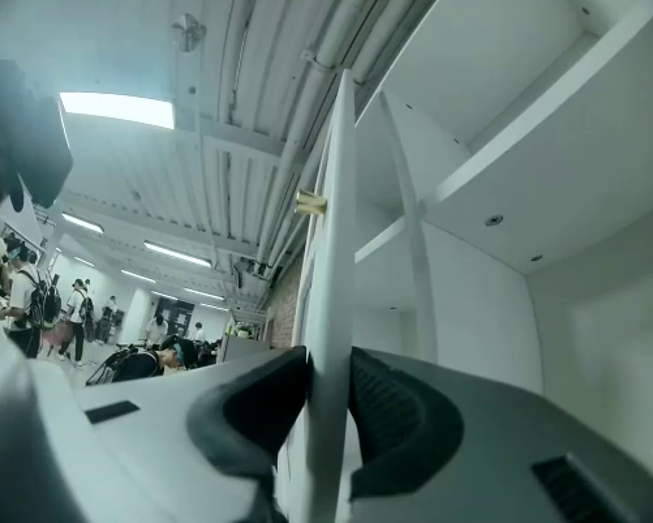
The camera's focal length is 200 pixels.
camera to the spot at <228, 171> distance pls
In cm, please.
Roughly 167.0 centimetres

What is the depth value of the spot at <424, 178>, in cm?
Roughly 16.9 centimetres

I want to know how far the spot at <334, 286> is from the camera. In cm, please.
Roughly 10.7 centimetres

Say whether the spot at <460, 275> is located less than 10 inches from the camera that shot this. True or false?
True

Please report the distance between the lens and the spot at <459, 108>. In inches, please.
Roughly 10.9 inches

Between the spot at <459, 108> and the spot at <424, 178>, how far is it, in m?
Roughly 0.290 metres

